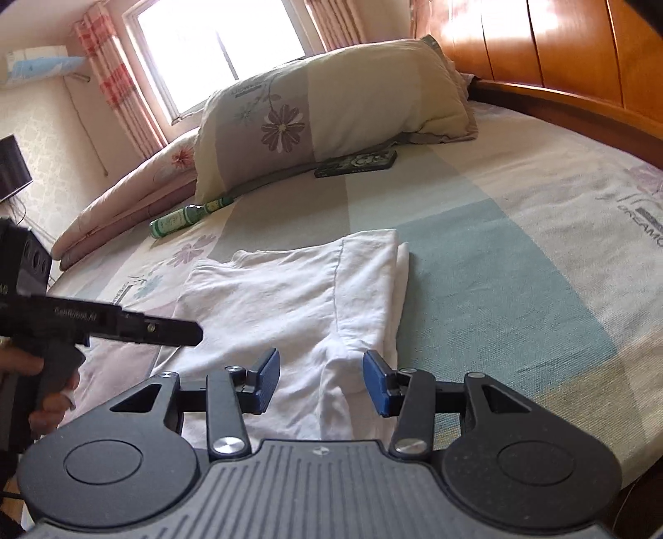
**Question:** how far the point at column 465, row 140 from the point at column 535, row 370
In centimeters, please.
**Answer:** 49.3 centimetres

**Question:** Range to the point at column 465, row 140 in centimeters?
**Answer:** 49.1 centimetres

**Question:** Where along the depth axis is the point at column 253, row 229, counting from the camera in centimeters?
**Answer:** 50.6 centimetres

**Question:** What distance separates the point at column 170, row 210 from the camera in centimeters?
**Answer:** 99.8 centimetres

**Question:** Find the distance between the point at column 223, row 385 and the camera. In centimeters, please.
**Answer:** 8.6 centimetres

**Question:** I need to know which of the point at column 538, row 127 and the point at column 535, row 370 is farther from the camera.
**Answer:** the point at column 538, row 127

